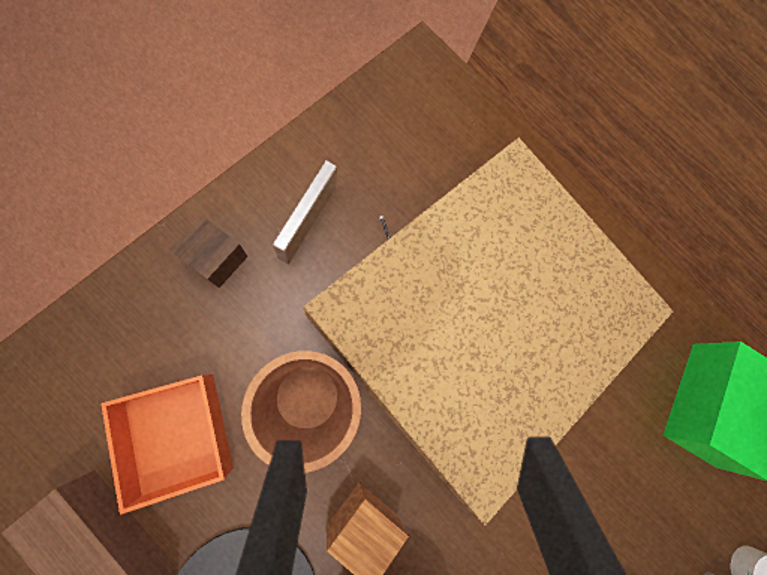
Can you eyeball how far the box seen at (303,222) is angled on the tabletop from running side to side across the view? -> 63 deg.
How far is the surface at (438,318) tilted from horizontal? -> 0 deg.
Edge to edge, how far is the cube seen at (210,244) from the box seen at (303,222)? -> 22 mm.
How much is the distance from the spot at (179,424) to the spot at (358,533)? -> 139 mm.
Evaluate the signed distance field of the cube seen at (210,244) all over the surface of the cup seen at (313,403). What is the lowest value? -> 76 mm.
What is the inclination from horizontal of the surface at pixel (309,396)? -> 0 deg.
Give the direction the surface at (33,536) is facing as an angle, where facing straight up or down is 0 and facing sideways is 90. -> 0 deg.
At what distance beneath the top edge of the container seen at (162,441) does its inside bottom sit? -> 24 mm.
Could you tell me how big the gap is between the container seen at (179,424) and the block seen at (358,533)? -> 76 mm.
